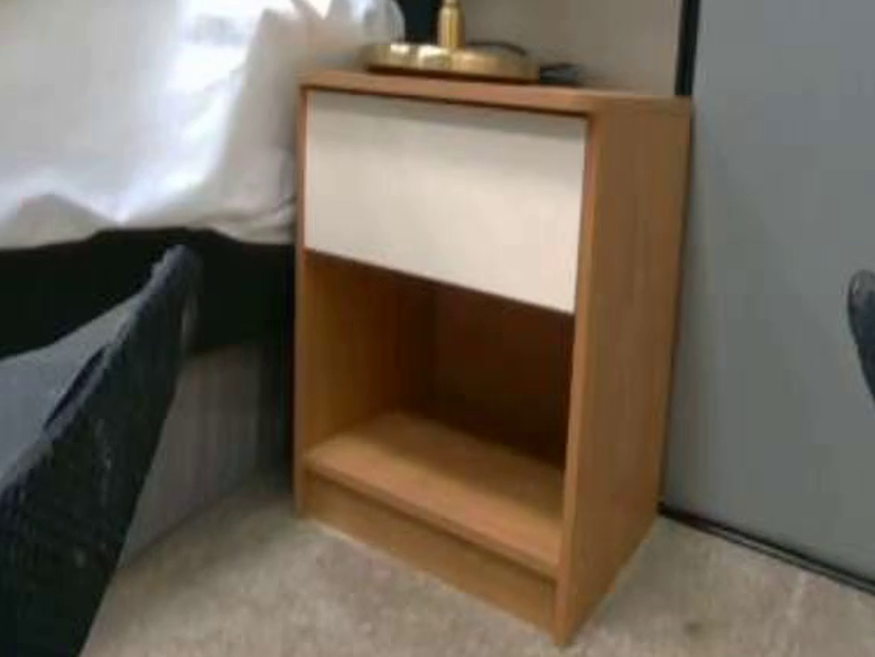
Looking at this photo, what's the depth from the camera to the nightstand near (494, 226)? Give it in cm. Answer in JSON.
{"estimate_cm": 75.7}
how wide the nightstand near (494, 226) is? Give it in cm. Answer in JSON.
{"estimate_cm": 47.5}
